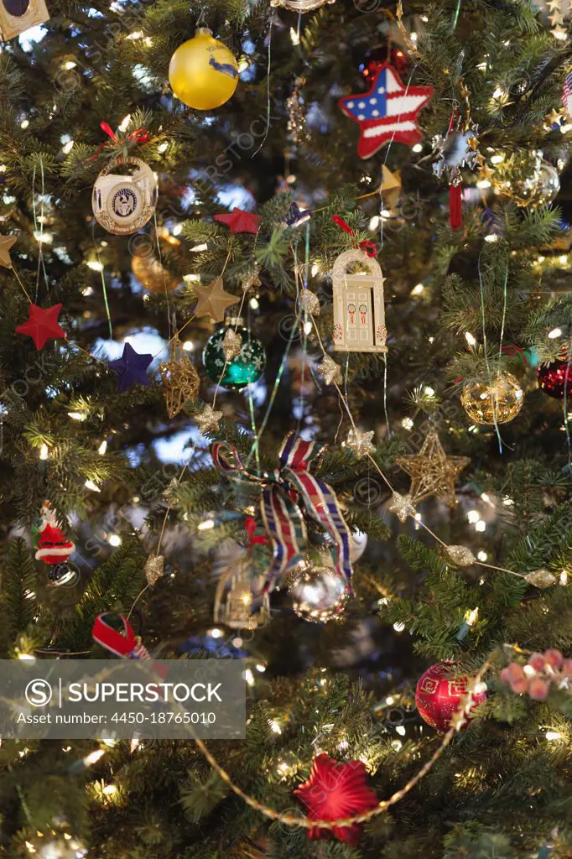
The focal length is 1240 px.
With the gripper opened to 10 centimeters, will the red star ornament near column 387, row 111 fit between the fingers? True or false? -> True
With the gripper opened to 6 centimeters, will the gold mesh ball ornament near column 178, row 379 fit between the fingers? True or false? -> True
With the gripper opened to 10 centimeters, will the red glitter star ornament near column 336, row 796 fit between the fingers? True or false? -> True
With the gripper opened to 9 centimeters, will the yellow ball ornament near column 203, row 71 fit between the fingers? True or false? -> True
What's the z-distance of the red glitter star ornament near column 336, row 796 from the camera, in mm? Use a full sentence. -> The distance between the lens and the red glitter star ornament near column 336, row 796 is 998 millimeters.
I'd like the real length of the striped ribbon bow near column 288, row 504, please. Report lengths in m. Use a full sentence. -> In the real world, the longest dimension of the striped ribbon bow near column 288, row 504 is about 0.167 meters.
